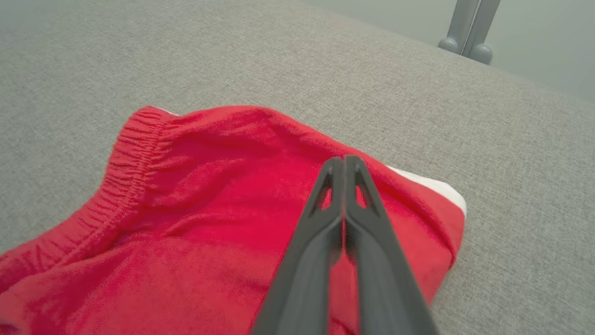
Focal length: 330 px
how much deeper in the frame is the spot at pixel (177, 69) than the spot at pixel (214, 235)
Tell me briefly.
125 millimetres farther.
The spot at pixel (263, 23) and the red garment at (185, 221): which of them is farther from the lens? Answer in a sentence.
The spot at pixel (263, 23) is more distant.
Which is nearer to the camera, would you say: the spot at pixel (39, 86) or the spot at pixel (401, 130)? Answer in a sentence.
The spot at pixel (401, 130) sits closer.
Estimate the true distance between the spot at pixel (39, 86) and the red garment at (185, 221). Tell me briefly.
roughly 224 millimetres
